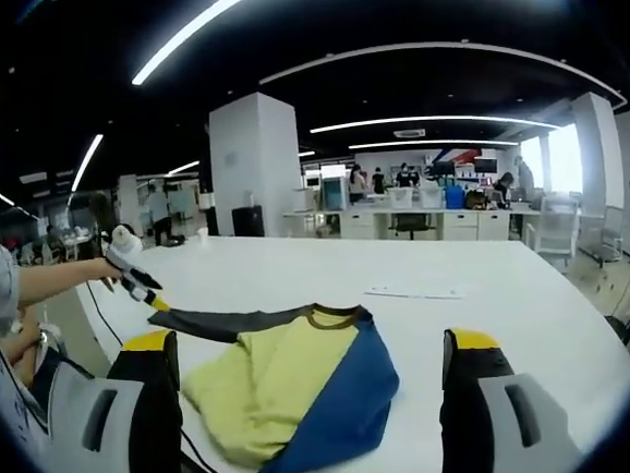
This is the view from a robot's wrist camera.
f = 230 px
Query: Order the surface at 251,174 and the surface at 121,218 by distance to the camera: which is closest?
Result: the surface at 251,174
Query: What's the depth to the surface at 271,351?
Result: about 383 mm
Query: Report the point-to-point distance between the surface at 123,235 and the surface at 121,218.
Result: about 7525 mm
Query: Is the separation between the surface at 290,386 and the camera under 220 mm? Answer yes or no.
Result: no
Query: In terms of depth, which comes first from the camera: the surface at 195,293 or the surface at 123,235?
Result: the surface at 123,235
Query: So how far is the surface at 290,386 from the surface at 271,351?
Result: about 99 mm
Query: For this image, determine the depth of the surface at 257,293.
Result: about 683 mm
